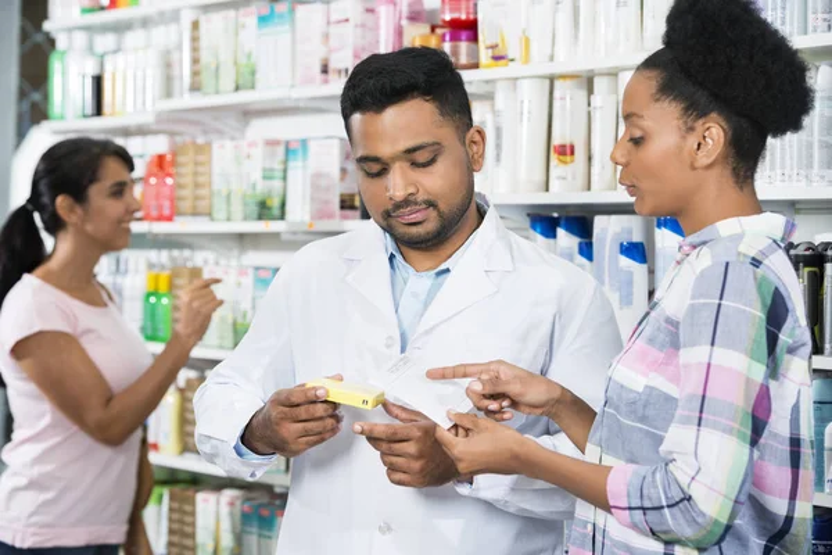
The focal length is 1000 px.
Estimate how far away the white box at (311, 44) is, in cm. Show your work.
Edge pixels: (311, 3), (311, 85)
Actual size ≈ 27.0 cm
Size in the image = 85 − 3 = 82 px
Distance from the camera = focal length × actual size / size in the image = 1000 × 27.0 / 82 = 329.3 cm
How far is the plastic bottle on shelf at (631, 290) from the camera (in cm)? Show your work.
Edge pixels: (624, 241), (626, 341)
Actual size ≈ 25.4 cm
Size in the image = √((626 − 624)² + (341 − 241)²) = 100 px
Distance from the camera = focal length × actual size / size in the image = 1000 × 25.4 / 100 = 254.0 cm
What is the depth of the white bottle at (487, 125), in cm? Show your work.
Edge pixels: (484, 99), (488, 198)
Actual size ≈ 28.1 cm
Size in the image = √((488 − 484)² + (198 − 99)²) = 99 px
Distance from the camera = focal length × actual size / size in the image = 1000 × 28.1 / 99 = 283.8 cm
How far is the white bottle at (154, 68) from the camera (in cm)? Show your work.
Edge pixels: (155, 26), (151, 110)
Actual size ≈ 32.2 cm
Size in the image = √((155 − 151)² + (110 − 26)²) = 84 px
Distance from the camera = focal length × actual size / size in the image = 1000 × 32.2 / 84 = 383.3 cm
